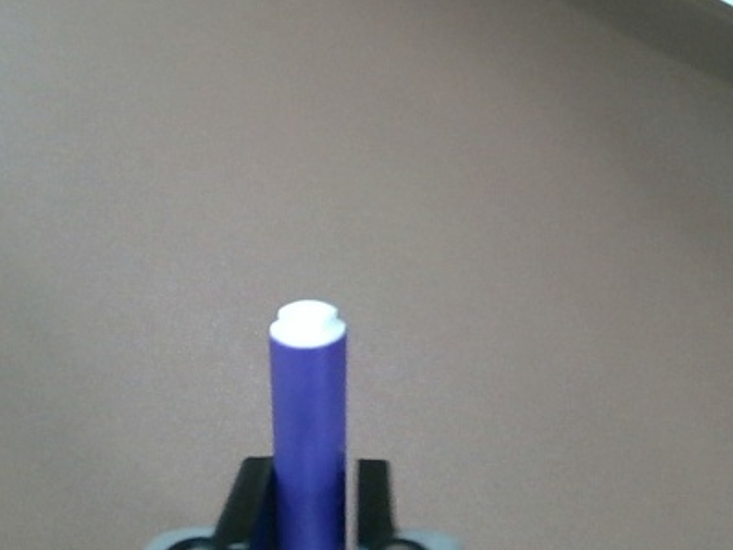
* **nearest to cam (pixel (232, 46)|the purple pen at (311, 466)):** The purple pen at (311, 466).
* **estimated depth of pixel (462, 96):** 354 mm.
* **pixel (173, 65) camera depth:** 351 mm.
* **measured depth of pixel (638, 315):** 315 mm.
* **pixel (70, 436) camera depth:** 282 mm.
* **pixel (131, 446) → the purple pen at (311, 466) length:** 154 mm.
